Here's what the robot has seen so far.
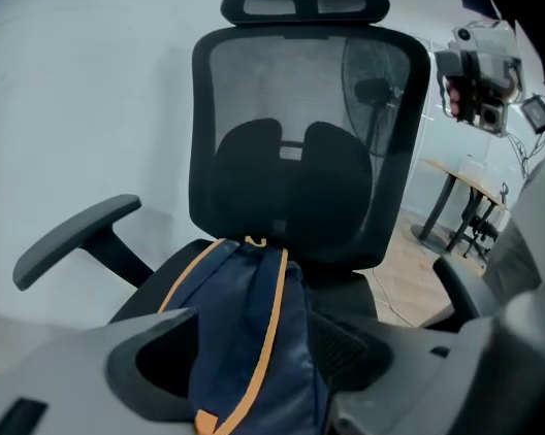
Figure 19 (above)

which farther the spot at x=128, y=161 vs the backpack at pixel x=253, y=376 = spot at x=128, y=161
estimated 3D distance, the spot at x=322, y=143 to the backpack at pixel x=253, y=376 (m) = 0.360
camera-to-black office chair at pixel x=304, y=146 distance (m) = 0.282
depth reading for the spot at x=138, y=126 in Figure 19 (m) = 0.262
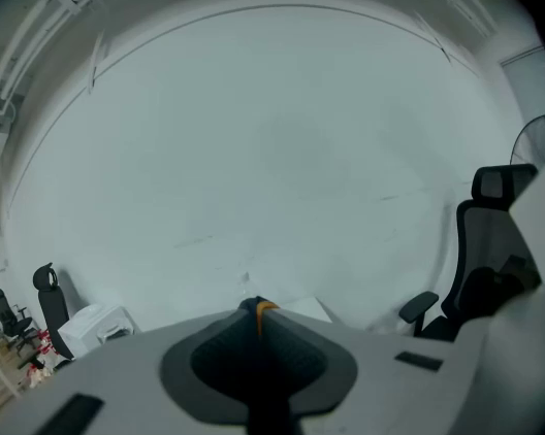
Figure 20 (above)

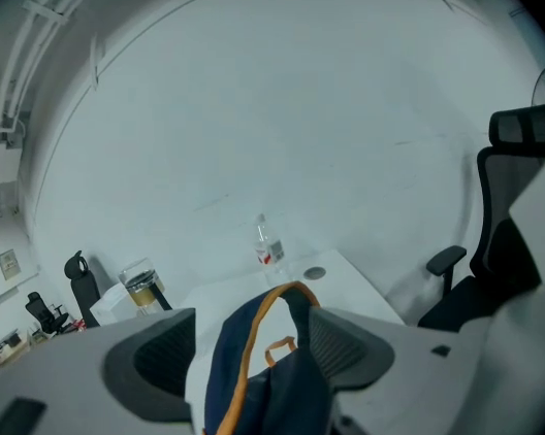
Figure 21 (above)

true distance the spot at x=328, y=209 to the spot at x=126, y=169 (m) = 0.893
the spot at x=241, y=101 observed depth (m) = 0.475
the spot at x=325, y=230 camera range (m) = 0.549
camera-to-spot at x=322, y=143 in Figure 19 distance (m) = 0.274
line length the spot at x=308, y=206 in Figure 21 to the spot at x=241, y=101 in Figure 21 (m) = 0.433
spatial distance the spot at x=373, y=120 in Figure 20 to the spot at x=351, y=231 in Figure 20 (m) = 0.440
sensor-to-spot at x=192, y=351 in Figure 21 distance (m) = 0.064
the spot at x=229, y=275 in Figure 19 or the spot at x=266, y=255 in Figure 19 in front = spot at x=229, y=275 in Figure 19
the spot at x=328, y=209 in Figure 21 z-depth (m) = 0.534
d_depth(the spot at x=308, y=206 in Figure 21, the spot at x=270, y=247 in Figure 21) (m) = 0.176
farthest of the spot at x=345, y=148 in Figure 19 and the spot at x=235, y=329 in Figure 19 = spot at x=345, y=148 in Figure 19
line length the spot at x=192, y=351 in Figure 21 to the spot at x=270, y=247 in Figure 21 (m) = 0.300
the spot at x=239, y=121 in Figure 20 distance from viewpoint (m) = 0.484
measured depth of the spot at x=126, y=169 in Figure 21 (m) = 0.537
